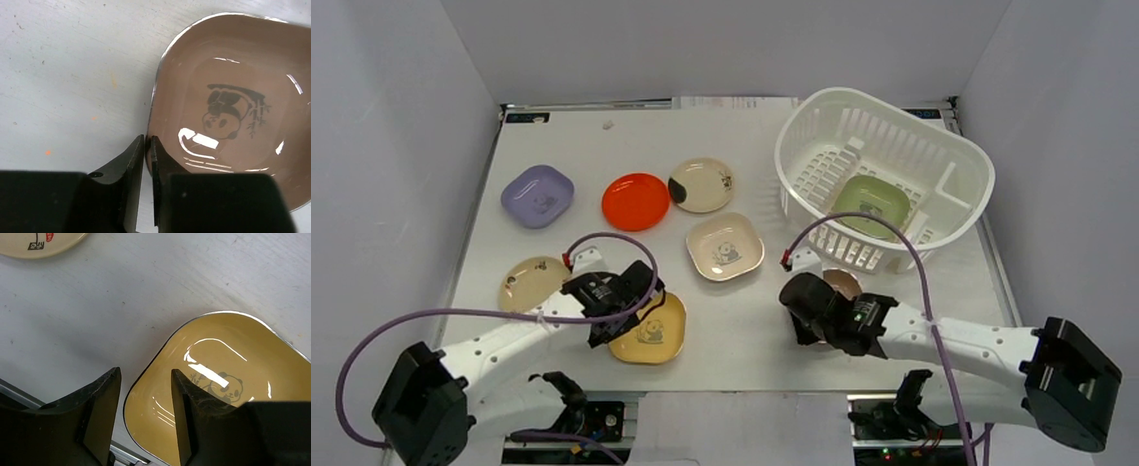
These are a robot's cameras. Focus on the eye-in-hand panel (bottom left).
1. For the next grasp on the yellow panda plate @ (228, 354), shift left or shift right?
right
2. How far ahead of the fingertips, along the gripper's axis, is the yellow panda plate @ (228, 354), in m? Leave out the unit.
0.027
